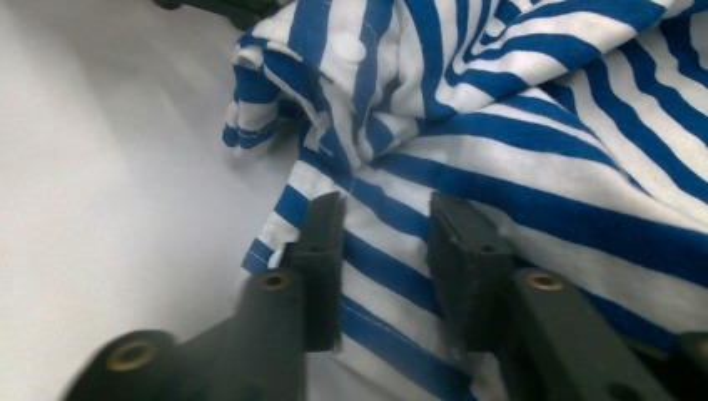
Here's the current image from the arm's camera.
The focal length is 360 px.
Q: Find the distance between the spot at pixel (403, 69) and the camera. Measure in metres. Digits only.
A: 0.104
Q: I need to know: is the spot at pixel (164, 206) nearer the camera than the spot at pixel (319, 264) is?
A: No.
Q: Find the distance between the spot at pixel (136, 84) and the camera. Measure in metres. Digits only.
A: 0.157
